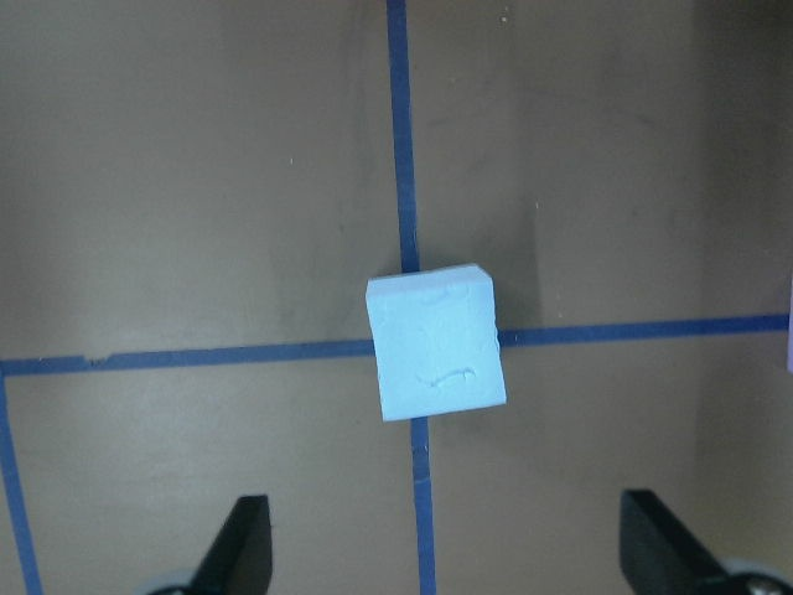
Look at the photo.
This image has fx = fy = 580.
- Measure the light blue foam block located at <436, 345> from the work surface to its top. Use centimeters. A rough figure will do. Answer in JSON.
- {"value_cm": 6}
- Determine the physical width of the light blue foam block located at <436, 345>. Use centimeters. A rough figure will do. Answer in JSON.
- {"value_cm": 6}
